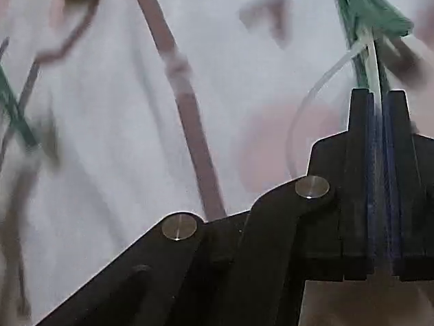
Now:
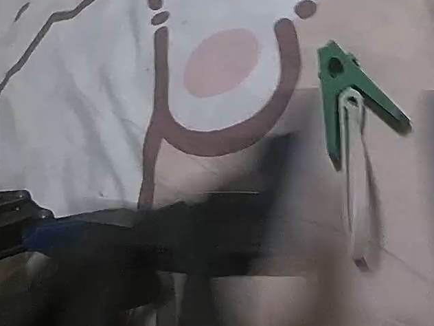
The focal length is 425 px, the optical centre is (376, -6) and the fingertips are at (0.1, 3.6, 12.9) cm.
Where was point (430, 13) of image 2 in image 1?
out of view
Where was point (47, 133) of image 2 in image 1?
[68, 235]
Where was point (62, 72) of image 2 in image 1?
[64, 144]
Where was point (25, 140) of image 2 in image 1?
[46, 242]
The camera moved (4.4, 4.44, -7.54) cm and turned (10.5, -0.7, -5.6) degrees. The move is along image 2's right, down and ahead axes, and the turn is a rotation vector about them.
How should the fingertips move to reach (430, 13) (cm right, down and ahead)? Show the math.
Match in image 1: out of view, so can't triangulate
Depth by eye ≈ 17.8 cm
Right of the camera = (x − centre x) × depth ÷ focal length = (430 − 376) × 17.8 ÷ 425 = 2.3 cm
Down from the camera = (y − centre y) × depth ÷ focal length = (13 − (-6)) × 17.8 ÷ 425 = 0.8 cm
Offset = (right, down, depth) − fingertips = (2.3, 0.8, 17.8) − (0.1, 3.6, 12.9) = (2.2, -2.8, 4.9) cm
Between the fingers? no
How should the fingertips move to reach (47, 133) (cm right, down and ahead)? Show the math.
Match in image 1: (68, 235)
Lens distortion: too large to triangulate
Depth by eye ≈ 20.4 cm
Right of the camera ≈ -21.5 cm
Down from the camera ≈ 9.0 cm
Offset = (right, down, depth) − fingertips = (-21.5, 9.0, 20.4) − (0.1, 3.6, 12.9) = (-21.6, 5.4, 7.5) cm
Between the fingers? no
